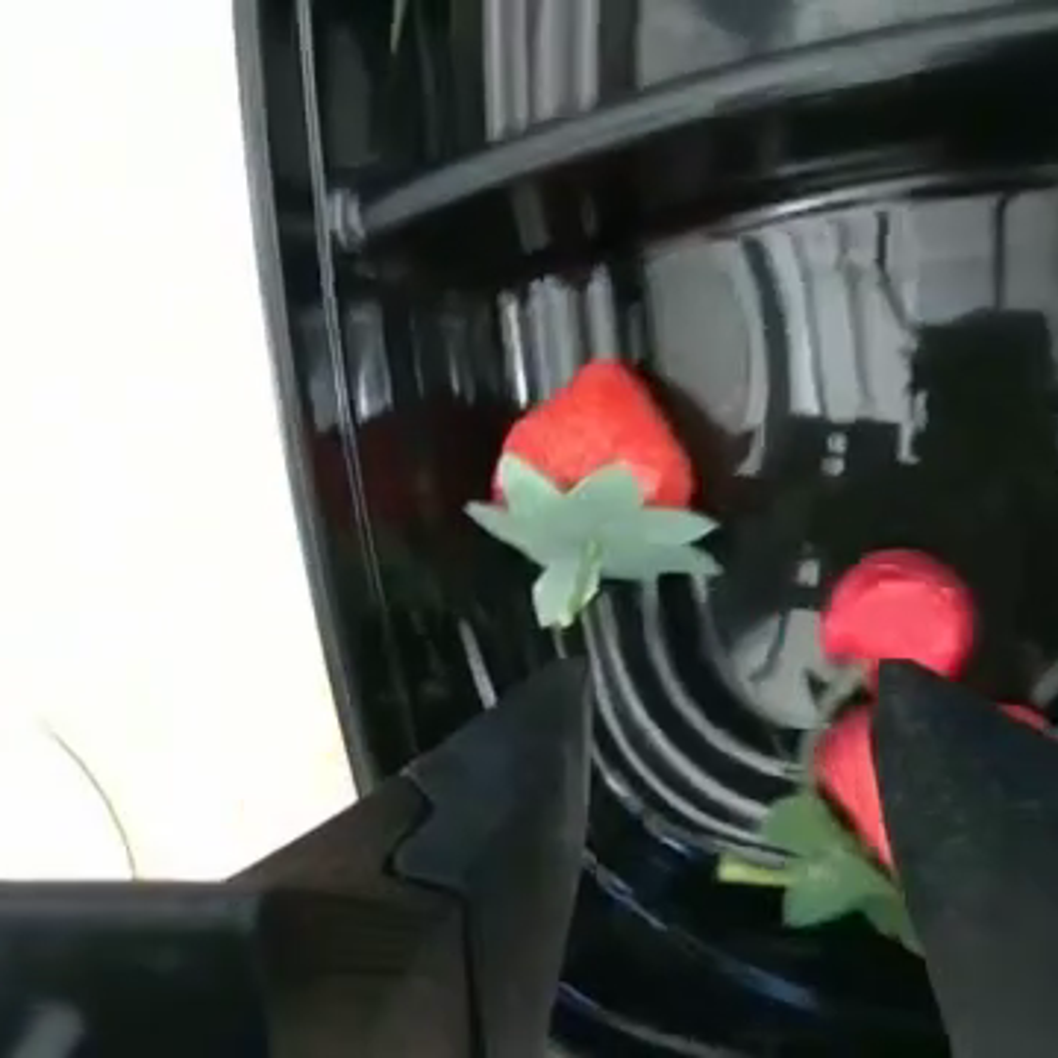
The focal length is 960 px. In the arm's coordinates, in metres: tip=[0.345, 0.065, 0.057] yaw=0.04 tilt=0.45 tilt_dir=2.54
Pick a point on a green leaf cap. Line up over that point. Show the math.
Green leaf cap: at (589, 530)
Where the gripper would land: (808, 645)
Gap right in the image ≈ -0.031 m
Gap up in the image ≈ 0.017 m
Image right, in the arm's axes = (cos(yaw), sin(yaw)) = (cos(0.04), sin(0.04)) = (0.999, 0.040)
Image up, in the arm's axes = (-sin(yaw), cos(yaw)) = (-0.040, 0.999)
Move = gap right × image right + gap up × image up = -0.031 × (0.999, 0.040) + 0.017 × (-0.040, 0.999) = (-0.032, 0.016) m
Target = tip + move = (0.345, 0.065) + (-0.032, 0.016) = (0.313, 0.081) m
Distance to move = √((-0.032)² + 0.016²) = 0.036 m
Lined up already (within 0.02 m)? 0.036 ≥ 0.02, so no
